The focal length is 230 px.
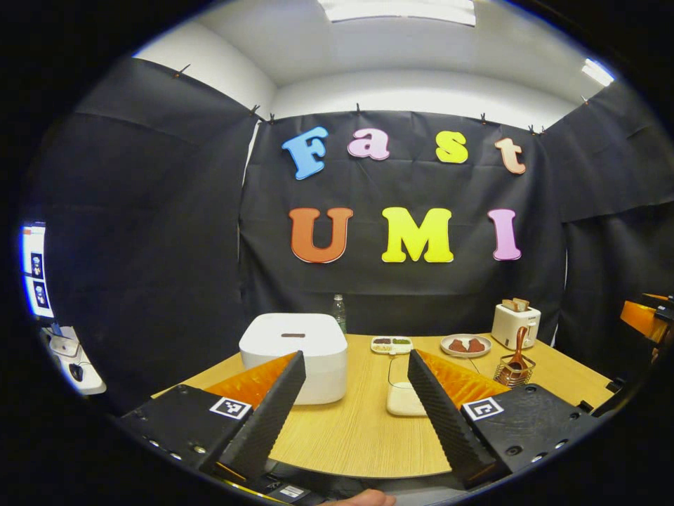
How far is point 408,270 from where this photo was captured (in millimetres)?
981

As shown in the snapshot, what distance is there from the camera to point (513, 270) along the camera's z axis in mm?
843

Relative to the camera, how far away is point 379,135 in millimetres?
1038

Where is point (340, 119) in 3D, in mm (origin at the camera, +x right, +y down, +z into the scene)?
(-6, -870, 1085)

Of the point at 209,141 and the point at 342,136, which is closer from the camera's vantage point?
the point at 209,141

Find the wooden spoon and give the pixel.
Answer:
(519, 346)

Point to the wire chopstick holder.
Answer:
(514, 372)

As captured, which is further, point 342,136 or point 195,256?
point 342,136

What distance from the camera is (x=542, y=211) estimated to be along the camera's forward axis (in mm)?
757

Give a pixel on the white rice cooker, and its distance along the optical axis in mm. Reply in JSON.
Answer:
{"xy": [321, 364], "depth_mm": 364}

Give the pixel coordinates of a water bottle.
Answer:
(339, 313)

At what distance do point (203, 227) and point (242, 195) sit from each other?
34.5 cm

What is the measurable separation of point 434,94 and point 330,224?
121.9 cm

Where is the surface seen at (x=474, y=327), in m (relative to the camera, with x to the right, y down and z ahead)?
(0.665, 0.417, 0.891)

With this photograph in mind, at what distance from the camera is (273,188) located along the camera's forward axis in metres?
1.11

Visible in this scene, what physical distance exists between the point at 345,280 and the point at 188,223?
2.550ft

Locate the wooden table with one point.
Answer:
[353, 436]

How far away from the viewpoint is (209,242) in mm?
922

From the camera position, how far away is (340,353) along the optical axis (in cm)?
37.6

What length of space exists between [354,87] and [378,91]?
0.19 meters

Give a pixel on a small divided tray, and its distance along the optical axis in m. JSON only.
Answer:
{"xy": [392, 345], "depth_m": 0.740}

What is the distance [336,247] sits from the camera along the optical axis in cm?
104.7

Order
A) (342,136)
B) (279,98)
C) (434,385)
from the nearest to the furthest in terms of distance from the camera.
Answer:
(434,385) → (342,136) → (279,98)
